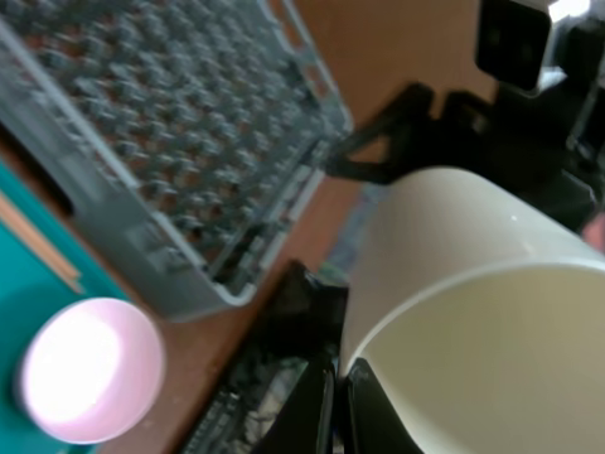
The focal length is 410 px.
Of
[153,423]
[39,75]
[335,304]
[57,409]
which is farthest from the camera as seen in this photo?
[335,304]

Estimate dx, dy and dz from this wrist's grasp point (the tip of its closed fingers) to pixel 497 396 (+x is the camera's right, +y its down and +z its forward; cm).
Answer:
(5.4, 2.0, 3.0)

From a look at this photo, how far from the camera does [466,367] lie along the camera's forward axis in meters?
0.132

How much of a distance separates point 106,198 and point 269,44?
1.485 feet

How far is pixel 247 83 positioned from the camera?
0.671m

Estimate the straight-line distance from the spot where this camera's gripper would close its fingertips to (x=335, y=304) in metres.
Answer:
0.419

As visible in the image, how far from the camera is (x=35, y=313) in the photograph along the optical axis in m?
0.384

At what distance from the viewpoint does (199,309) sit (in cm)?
46.0

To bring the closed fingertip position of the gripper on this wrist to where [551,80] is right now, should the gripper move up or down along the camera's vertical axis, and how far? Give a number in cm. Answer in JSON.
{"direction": "up", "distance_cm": 10.3}

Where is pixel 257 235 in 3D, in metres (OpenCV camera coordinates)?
(-0.059, 0.011, 0.565)

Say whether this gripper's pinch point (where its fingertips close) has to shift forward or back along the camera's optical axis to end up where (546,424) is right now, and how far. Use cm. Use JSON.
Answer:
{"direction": "forward", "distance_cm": 1.9}

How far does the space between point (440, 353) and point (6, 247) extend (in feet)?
1.284

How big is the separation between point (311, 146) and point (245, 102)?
146 millimetres

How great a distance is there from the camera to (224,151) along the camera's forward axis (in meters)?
0.600

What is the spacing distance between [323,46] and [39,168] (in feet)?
2.028

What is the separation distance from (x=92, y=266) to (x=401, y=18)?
2.284 feet

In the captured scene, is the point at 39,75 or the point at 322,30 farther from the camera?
the point at 322,30

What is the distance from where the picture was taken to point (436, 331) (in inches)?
5.31

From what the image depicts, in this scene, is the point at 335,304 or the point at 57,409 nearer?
the point at 57,409

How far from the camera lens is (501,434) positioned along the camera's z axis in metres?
0.120

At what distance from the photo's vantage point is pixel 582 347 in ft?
0.359

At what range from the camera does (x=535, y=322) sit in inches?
4.67

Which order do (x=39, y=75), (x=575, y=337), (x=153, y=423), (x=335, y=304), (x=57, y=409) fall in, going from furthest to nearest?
(x=335, y=304), (x=153, y=423), (x=57, y=409), (x=39, y=75), (x=575, y=337)

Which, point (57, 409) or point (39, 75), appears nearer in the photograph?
point (39, 75)

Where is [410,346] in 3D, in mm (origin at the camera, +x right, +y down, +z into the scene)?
(37, 40, 136)

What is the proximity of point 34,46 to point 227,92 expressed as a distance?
25.3cm

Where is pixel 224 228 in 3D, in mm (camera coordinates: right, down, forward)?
(-104, 2, 569)
